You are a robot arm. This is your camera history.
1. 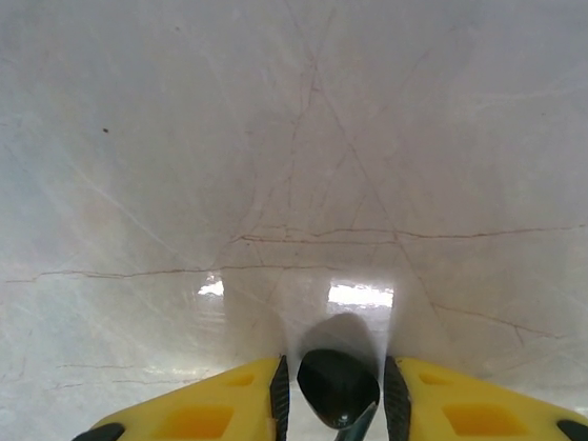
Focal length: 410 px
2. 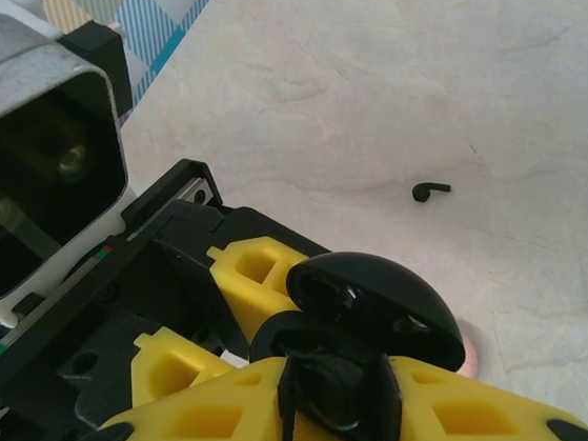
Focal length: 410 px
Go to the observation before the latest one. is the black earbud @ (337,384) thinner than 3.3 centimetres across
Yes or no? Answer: Yes.
